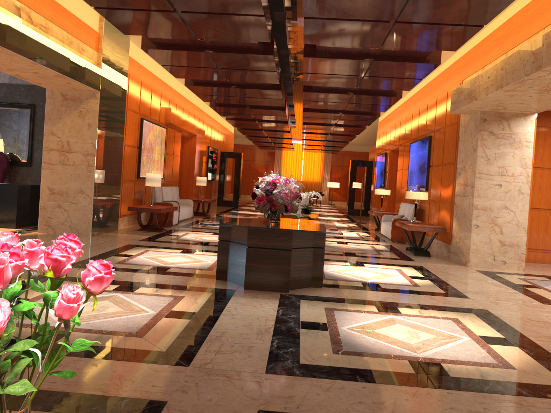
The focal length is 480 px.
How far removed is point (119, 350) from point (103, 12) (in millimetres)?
4490

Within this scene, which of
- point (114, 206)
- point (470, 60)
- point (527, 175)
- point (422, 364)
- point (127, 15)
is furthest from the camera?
point (114, 206)

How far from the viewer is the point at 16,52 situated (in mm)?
6345

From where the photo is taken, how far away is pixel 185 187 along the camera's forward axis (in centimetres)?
1684

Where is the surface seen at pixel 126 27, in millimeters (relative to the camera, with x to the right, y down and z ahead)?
(-2086, -2241, 6684)

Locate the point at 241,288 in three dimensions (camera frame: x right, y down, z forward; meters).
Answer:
(-0.40, 1.17, 5.52)

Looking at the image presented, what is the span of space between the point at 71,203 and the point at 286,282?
5.41 m

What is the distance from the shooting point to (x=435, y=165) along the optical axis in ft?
35.4

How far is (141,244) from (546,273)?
7.00 meters

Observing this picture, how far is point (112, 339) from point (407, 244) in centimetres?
881

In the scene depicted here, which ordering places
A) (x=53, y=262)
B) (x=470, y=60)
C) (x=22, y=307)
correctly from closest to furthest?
(x=22, y=307), (x=53, y=262), (x=470, y=60)

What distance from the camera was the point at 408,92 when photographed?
14.1 meters

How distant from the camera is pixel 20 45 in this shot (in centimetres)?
640

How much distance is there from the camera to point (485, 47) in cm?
817

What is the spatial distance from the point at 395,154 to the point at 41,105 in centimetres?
1113

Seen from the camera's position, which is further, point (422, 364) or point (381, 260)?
point (381, 260)

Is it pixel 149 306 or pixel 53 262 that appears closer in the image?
pixel 53 262

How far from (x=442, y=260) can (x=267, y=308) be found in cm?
536

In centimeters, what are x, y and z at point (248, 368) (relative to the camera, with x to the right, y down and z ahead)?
(-18, 121, 319)

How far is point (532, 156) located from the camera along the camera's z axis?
27.1 feet

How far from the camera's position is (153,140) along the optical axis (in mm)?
12293

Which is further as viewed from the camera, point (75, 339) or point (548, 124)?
point (548, 124)

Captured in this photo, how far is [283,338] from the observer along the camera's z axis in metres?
3.85
